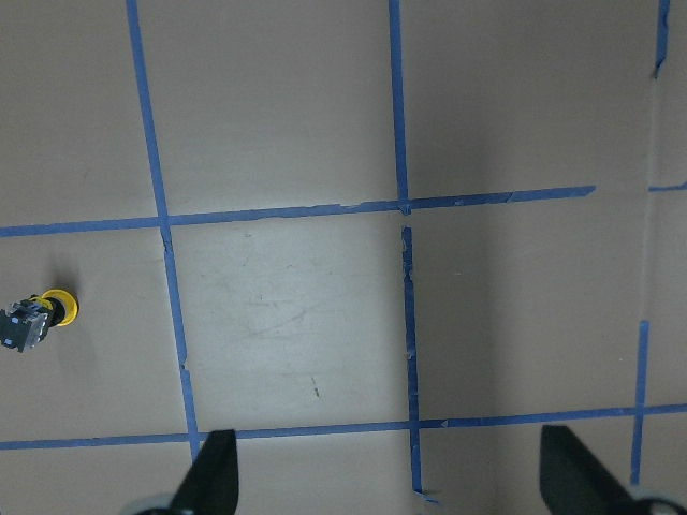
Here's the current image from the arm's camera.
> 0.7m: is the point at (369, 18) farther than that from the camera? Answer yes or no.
no
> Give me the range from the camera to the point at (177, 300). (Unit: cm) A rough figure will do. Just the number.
51
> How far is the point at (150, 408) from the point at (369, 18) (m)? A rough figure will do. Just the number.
0.45
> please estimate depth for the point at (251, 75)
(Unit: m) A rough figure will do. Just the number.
0.46
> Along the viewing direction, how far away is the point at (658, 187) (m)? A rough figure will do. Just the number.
0.48
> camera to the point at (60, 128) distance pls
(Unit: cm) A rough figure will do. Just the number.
47
